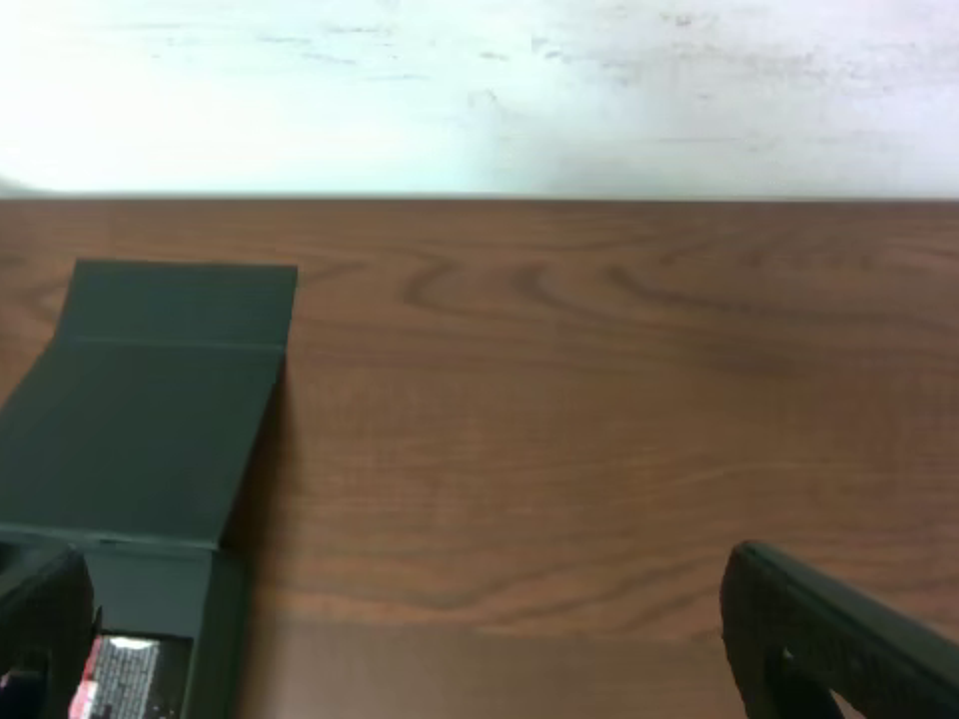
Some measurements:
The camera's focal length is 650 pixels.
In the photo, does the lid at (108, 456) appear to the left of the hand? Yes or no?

Yes.

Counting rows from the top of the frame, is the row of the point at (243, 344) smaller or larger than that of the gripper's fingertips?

Smaller.

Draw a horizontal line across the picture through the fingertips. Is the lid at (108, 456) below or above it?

Above.

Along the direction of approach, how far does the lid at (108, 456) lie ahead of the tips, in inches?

Around 11.9 in.

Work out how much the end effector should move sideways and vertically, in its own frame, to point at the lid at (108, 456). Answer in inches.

7.9 in to the left, 7.0 in down.

